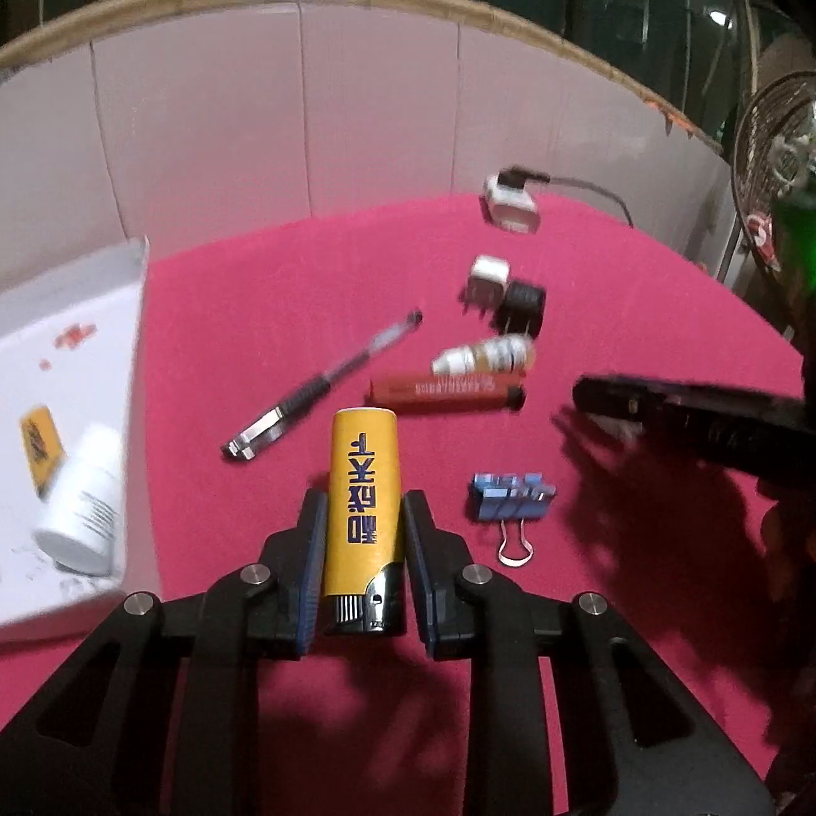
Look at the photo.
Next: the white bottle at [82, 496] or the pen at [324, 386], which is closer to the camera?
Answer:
the white bottle
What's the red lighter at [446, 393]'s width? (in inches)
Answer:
around 0.7 in
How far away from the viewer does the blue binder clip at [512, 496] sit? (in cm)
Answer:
around 14.3 cm
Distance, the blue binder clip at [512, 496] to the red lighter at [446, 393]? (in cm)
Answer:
around 6.4 cm
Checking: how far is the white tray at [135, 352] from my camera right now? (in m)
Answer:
around 0.176 m
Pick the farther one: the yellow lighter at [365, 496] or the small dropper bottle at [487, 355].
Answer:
the small dropper bottle
